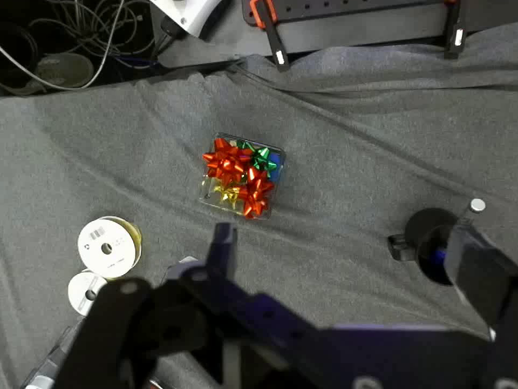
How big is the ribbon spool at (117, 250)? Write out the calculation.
Actual span ≈ 11.3 cm
Opposite edges: (80, 232), (138, 261)
Apparent span = √((138 - 80)² + (261 - 232)²) = 65 px
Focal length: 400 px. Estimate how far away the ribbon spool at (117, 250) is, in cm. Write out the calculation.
Depth = focal length · actual span / apparent span = 400 · 11.3 / 65 = 69.5 cm
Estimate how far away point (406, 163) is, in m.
0.587
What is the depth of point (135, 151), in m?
0.657
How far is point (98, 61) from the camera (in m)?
1.469
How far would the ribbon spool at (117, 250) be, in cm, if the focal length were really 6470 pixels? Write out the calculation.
Depth = focal length · actual span / apparent span = 6470 · 11.3 / 65 = 1124.8 cm
